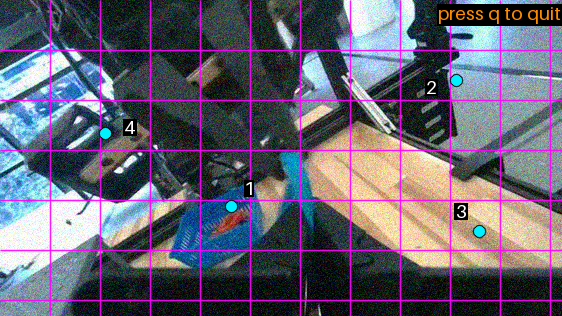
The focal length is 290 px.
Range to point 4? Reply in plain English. The camera is 14.8 cm from point 4.
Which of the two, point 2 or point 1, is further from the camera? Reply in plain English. Point 2 is further away.
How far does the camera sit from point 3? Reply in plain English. Point 3 sits about 30.7 cm away.
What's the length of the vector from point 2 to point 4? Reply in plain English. Roughly 267.0 cm.
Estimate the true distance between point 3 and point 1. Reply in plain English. ~38.4 cm
